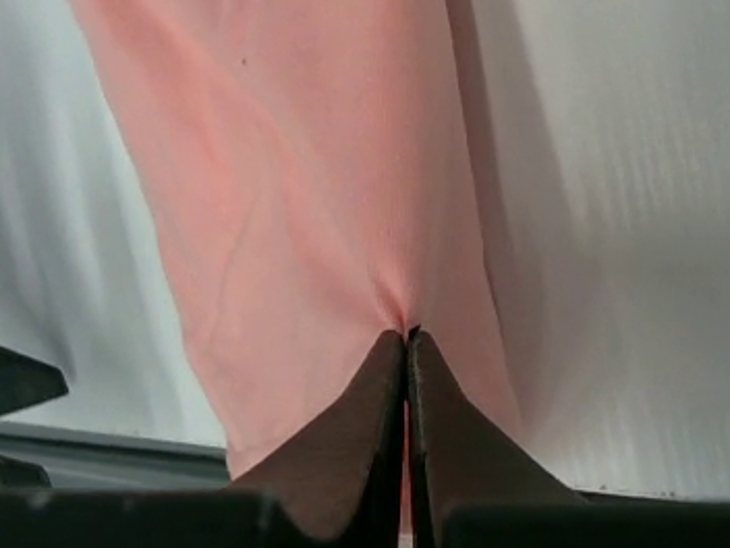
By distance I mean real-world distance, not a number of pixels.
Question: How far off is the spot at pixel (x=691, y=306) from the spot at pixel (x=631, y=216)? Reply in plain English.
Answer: The Euclidean distance from the spot at pixel (x=631, y=216) to the spot at pixel (x=691, y=306) measures 2.3 cm.

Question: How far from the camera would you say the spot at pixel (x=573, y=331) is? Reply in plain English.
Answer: Looking through the camera, the spot at pixel (x=573, y=331) is about 18.5 cm away.

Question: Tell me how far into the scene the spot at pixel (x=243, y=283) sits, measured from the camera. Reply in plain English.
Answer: From the look of it, the spot at pixel (x=243, y=283) is 24.5 cm from the camera.

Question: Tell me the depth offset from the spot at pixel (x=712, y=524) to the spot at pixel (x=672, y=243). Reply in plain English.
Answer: The range offset of the spot at pixel (x=672, y=243) beyond the spot at pixel (x=712, y=524) is 13.2 cm.

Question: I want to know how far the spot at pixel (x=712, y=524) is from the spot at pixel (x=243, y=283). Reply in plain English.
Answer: Straight-line distance, the spot at pixel (x=712, y=524) to the spot at pixel (x=243, y=283): 21.8 cm.

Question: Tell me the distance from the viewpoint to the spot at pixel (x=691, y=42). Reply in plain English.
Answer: The distance from the camera to the spot at pixel (x=691, y=42) is 15.4 cm.

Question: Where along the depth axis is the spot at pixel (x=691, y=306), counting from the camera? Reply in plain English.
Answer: From the lens, the spot at pixel (x=691, y=306) is about 16.6 cm away.

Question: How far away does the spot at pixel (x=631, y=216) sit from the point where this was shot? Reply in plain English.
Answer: The distance from the camera to the spot at pixel (x=631, y=216) is 17.0 cm.

